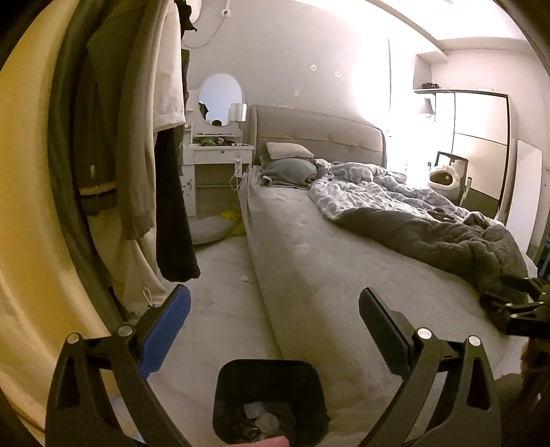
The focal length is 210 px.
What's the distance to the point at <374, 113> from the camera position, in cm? 202.7 centimeters.
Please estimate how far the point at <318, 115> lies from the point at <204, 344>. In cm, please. 204.4 centimeters.
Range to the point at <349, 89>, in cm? 187.0 centimeters.
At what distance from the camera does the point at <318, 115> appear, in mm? 1828 millimeters.
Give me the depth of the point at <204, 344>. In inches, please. 27.8 inches.
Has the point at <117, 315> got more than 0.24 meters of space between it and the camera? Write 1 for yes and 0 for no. 1
